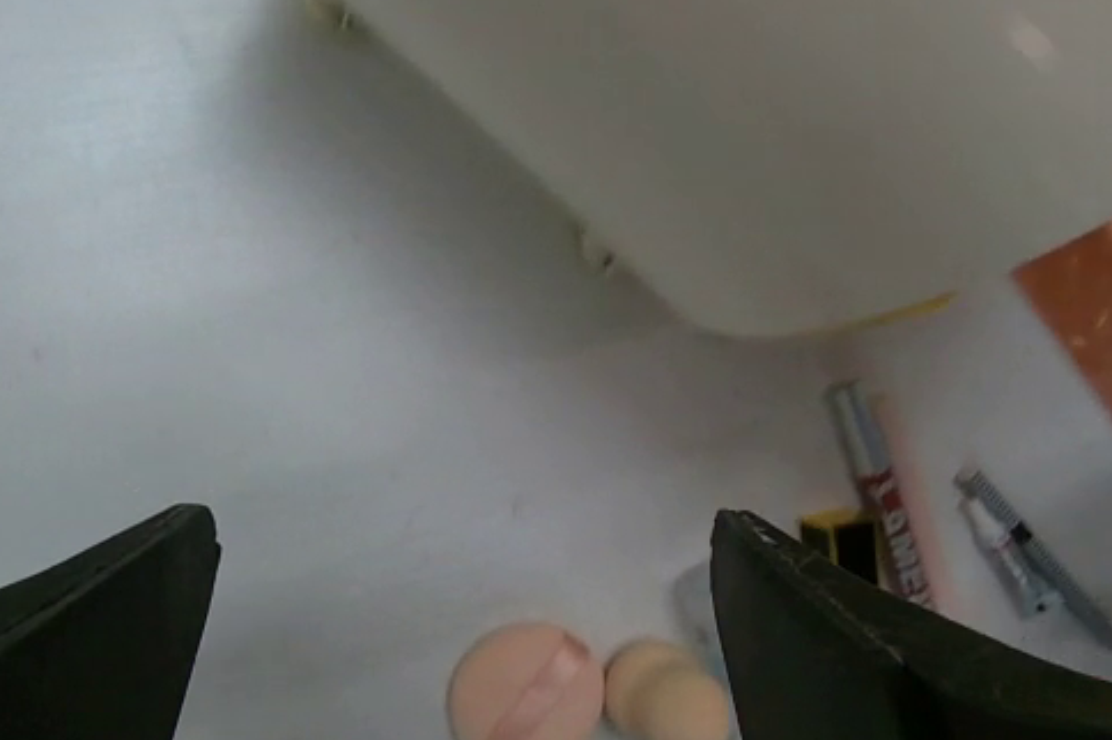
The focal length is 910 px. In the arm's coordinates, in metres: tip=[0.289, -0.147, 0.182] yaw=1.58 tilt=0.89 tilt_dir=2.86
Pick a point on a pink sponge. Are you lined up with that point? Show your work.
Pink sponge: pixel (524, 695)
Going straight down, the gripper lands at: (312, 454)
Error right in the picture ≈ 0.077 m
Error up in the picture ≈ -0.092 m
Picture right, in the arm's axes = (cos(yaw), sin(yaw)) = (cos(1.58), sin(1.58)) = (-0.009, 1.000)
Picture up, in the arm's axes = (-sin(yaw), cos(yaw)) = (-1.000, -0.009)
Move = error right × picture right + error up × picture up = 0.077 × (-0.009, 1.000) + (-0.092) × (-1.000, -0.009) = (0.091, 0.078) m
New position = tip + move = (0.289, -0.147) + (0.091, 0.078) = (0.380, -0.069) m
Distance to move = √(0.091² + 0.078²) = 0.120 m
Lined up (within 0.02 m)? 0.120 ≥ 0.02, so no
